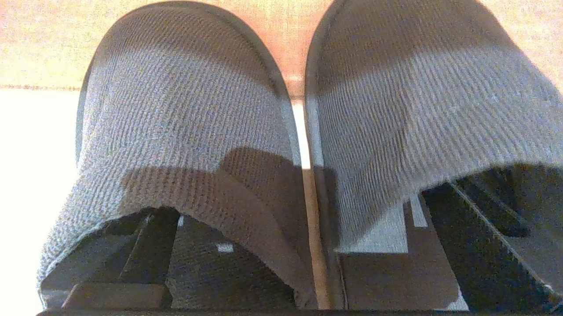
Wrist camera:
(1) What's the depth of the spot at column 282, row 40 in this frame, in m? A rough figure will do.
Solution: 0.16 m.
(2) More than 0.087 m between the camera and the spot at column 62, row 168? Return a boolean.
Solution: True
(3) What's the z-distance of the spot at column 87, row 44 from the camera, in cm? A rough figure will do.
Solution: 16 cm.
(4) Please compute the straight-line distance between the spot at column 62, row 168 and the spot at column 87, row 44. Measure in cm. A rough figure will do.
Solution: 8 cm.
